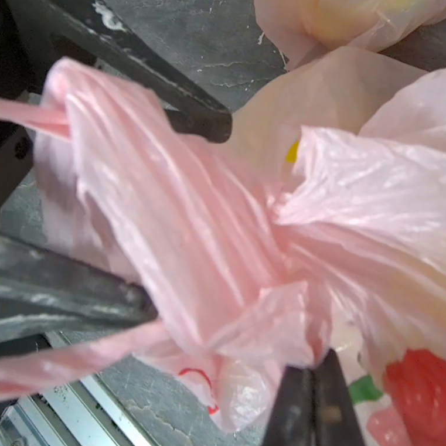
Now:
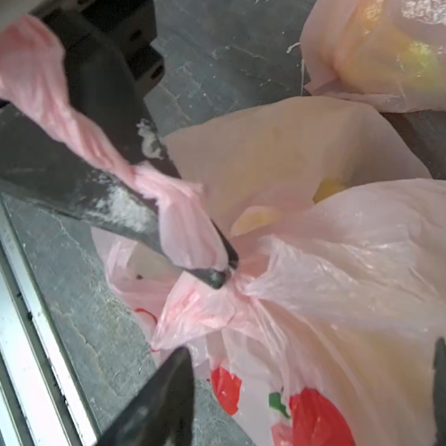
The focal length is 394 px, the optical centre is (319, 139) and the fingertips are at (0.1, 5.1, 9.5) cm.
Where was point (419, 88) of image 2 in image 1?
[401, 3]
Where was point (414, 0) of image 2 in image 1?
out of view
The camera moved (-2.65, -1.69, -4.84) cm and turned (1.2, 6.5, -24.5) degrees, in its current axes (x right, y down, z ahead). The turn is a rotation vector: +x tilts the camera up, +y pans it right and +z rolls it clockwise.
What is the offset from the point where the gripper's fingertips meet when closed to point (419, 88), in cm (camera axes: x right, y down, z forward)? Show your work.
Match in image 1: (401, 3)
Lens distortion: small, but non-square pixels can throw off triangulation
Depth by eye ~ 32.3 cm
Right of the camera ~ 8.2 cm
Down from the camera ~ -4.0 cm
From the fingertips = (right, down, depth) - fingertips = (8.2, -4.0, 32.3) - (0.1, 5.1, 9.5) = (8.1, -9.1, 22.8) cm
Between the fingers? no
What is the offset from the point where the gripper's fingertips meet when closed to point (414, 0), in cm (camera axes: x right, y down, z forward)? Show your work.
Match in image 1: out of view, so can't triangulate
Depth by eye ~ 30.4 cm
Right of the camera ~ 7.3 cm
Down from the camera ~ -10.0 cm
From the fingertips = (right, down, depth) - fingertips = (7.3, -10.0, 30.4) - (0.1, 5.1, 9.5) = (7.2, -15.1, 20.9) cm
Between the fingers? no
